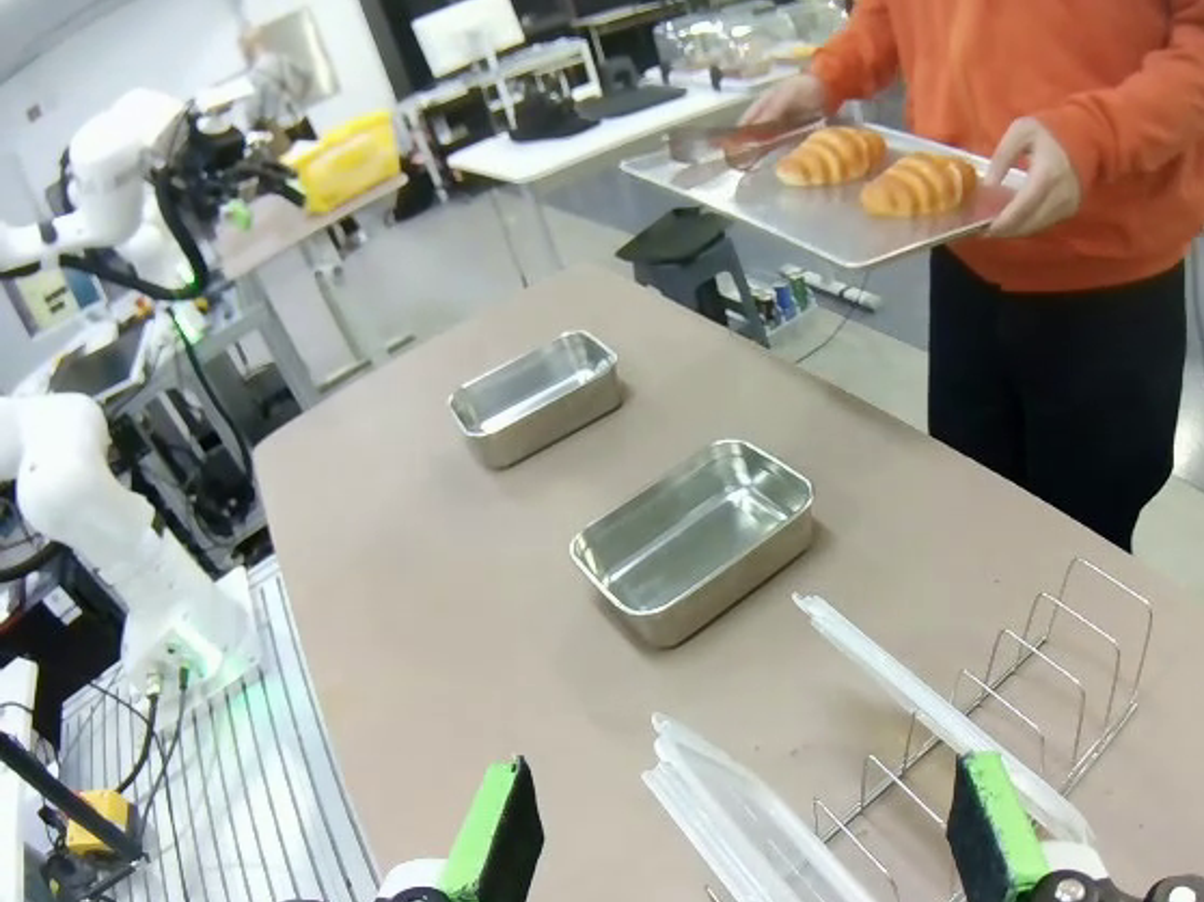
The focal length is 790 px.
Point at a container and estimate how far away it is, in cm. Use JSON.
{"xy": [702, 536], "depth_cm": 67.2}
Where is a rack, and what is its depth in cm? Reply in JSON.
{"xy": [1058, 723], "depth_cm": 43.8}
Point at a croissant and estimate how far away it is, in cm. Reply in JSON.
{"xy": [928, 184], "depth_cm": 50.6}
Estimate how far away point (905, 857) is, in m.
0.419
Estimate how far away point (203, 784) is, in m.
0.830
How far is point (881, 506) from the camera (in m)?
0.622
